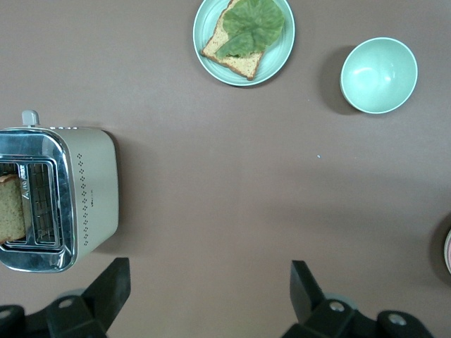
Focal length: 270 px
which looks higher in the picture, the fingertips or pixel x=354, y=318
The fingertips are higher in the picture.
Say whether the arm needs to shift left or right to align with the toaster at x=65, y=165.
Left, as far as I can tell.
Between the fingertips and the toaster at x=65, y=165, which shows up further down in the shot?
The fingertips are further down in the shot.
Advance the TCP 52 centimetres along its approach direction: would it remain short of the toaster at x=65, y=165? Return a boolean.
False
